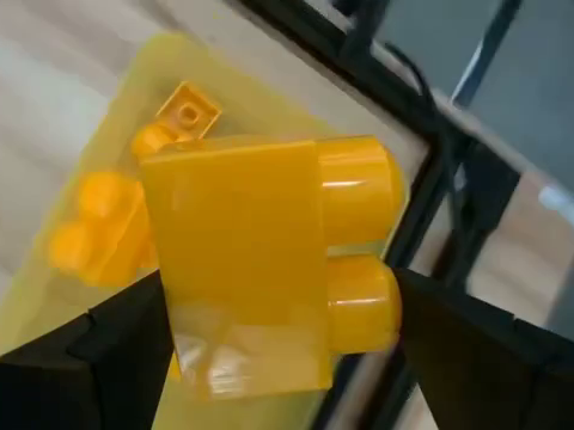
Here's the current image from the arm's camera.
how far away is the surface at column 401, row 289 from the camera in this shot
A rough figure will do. Looks like 4 inches.
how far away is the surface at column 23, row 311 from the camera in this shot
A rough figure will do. Looks like 9 inches.
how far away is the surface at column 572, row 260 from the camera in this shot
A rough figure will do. Looks like 16 inches.
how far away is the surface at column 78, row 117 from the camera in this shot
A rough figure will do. Looks like 10 inches.
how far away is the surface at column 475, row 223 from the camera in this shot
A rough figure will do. Looks like 13 inches.
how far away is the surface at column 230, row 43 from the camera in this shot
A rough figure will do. Looks like 11 inches.
